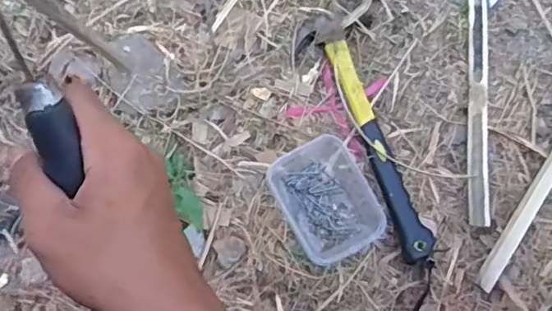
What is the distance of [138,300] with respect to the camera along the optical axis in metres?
0.269

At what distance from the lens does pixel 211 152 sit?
1.904ft

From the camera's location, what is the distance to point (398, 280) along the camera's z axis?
0.562 metres

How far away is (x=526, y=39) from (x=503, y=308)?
28.3 centimetres

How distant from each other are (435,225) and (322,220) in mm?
112

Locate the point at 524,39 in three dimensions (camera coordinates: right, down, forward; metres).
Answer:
(0.267, -0.124, 0.623)

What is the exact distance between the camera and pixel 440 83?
60.9 cm

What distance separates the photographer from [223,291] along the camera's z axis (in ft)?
1.800

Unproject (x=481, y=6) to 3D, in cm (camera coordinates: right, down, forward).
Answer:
(22.2, -16.1, 62.6)

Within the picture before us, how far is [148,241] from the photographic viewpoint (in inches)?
10.80

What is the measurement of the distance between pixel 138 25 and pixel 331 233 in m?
0.296

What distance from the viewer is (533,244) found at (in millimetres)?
572

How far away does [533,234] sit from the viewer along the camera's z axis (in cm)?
57.4

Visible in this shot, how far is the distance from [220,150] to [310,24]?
0.528 feet

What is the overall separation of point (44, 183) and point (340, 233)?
340mm

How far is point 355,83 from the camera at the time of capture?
0.588 m

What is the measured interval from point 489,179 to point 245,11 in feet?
0.996

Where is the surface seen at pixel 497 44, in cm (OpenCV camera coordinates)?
(23.6, -11.8, 62.0)
